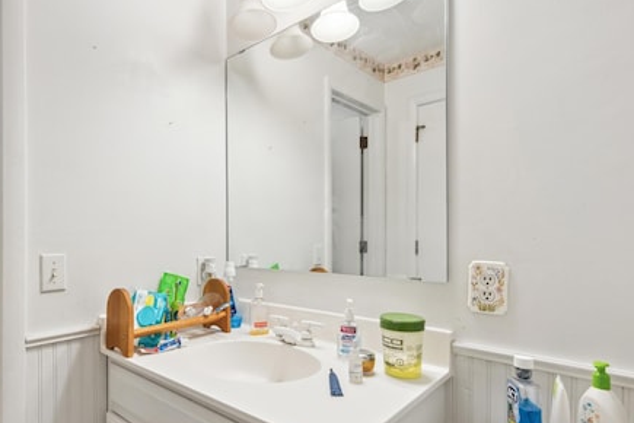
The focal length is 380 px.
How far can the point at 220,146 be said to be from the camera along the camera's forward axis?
154 centimetres

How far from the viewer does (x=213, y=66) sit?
153 cm

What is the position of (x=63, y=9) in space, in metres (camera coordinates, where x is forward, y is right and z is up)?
(1.08, -0.77, 0.61)

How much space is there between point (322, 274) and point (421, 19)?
81 cm

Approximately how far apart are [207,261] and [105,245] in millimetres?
410

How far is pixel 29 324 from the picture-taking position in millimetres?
940

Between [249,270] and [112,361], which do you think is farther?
[249,270]

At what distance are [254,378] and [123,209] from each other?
2.29ft

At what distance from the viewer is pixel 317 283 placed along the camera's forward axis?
1308 millimetres

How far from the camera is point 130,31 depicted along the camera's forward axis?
1.25 m

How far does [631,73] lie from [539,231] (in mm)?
349

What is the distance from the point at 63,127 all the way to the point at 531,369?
1350mm

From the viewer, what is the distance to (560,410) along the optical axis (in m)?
0.79

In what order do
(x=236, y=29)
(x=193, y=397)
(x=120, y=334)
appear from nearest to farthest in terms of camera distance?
1. (x=193, y=397)
2. (x=120, y=334)
3. (x=236, y=29)

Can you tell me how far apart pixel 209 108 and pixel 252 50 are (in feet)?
0.93

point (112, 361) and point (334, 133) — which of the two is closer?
point (112, 361)

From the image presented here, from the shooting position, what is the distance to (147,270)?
4.08 ft

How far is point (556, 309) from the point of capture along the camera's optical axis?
3.02 ft

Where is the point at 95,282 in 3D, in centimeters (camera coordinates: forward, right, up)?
(109, -71, -22)

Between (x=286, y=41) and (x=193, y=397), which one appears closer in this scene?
(x=193, y=397)

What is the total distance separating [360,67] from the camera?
127 centimetres

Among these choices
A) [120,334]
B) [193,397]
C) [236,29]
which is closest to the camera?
[193,397]

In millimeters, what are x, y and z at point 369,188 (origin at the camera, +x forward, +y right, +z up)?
(1236, 153, 68)
